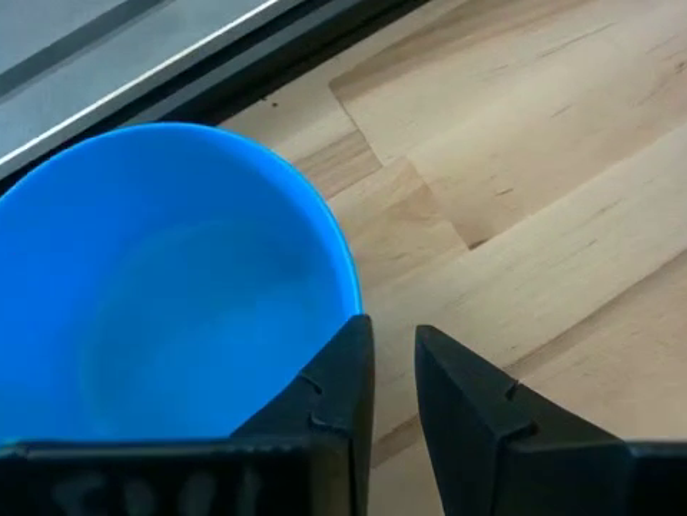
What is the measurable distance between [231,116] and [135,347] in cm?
9.8

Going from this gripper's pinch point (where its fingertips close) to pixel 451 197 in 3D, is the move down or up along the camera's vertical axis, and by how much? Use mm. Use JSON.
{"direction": "up", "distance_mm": 43}

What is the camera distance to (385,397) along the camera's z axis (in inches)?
6.15

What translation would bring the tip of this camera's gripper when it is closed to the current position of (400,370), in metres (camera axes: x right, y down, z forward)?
(0.007, 0.018, 0.049)

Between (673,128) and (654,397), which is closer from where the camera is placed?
(654,397)

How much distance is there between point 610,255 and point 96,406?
0.186 m

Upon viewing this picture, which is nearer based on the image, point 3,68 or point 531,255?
point 531,255

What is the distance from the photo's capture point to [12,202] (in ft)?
0.459

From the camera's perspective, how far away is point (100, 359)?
16.6cm

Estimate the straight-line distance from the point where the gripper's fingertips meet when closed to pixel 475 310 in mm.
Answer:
61

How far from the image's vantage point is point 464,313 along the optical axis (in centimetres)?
16.0

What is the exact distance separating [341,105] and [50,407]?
0.150 meters

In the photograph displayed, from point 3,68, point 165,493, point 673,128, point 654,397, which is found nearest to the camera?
point 165,493

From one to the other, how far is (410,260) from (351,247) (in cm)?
2.2

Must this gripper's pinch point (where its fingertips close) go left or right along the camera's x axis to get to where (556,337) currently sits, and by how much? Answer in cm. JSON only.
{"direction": "right", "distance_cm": 5.9}

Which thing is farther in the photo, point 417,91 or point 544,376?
point 417,91

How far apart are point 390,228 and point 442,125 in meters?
0.046

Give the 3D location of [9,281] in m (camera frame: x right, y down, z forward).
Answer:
(-0.105, 0.007, 0.146)

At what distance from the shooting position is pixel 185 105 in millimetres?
182

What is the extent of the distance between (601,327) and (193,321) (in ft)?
0.464

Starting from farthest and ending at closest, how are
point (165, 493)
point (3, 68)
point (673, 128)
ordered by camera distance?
point (3, 68), point (673, 128), point (165, 493)

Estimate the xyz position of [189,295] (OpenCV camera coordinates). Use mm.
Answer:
(-56, 14, 169)

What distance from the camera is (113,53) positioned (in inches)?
51.43

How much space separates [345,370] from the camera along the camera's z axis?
8.0 cm

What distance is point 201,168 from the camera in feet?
0.488

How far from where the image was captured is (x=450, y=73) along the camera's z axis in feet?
0.606

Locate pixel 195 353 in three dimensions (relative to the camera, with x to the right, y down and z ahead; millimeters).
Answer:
(-53, 34, 166)
